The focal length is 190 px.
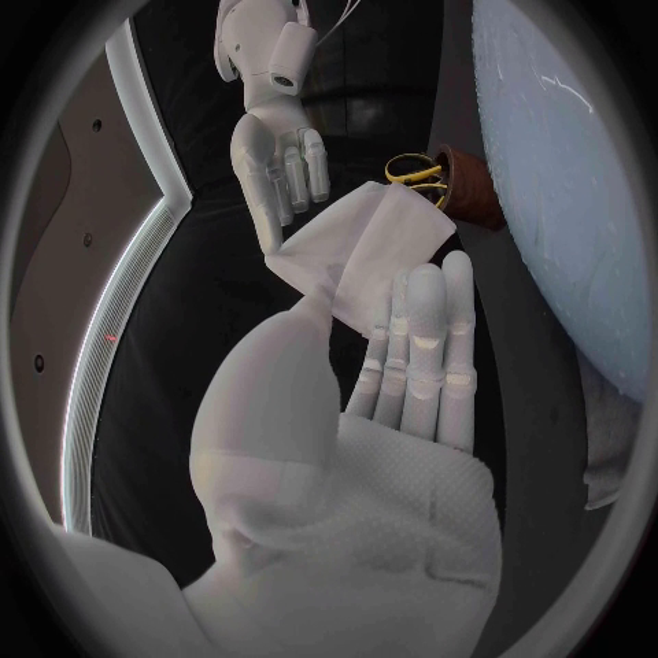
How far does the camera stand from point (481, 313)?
0.26m

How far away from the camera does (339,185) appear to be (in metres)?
0.86

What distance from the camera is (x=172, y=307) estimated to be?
0.74 m

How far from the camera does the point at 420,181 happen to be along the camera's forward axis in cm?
22.5

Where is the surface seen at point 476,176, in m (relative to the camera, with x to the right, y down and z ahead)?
(0.188, -0.160, 0.163)

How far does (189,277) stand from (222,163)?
2.261ft

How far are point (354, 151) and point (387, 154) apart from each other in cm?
19.2

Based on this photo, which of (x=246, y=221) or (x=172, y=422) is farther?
(x=246, y=221)

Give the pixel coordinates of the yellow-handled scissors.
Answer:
(416, 170)

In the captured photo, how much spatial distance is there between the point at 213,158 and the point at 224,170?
10.9cm

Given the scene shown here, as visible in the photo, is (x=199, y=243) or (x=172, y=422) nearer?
(x=172, y=422)

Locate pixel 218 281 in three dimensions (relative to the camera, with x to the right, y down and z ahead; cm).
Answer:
(-52.5, -17.9, 75.9)

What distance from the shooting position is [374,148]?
853mm

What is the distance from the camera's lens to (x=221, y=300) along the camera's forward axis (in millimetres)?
717

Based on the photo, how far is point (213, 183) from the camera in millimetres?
1028

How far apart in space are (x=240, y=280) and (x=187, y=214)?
36.21 inches

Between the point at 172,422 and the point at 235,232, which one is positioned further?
the point at 235,232

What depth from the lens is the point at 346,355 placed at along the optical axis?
58.3 centimetres
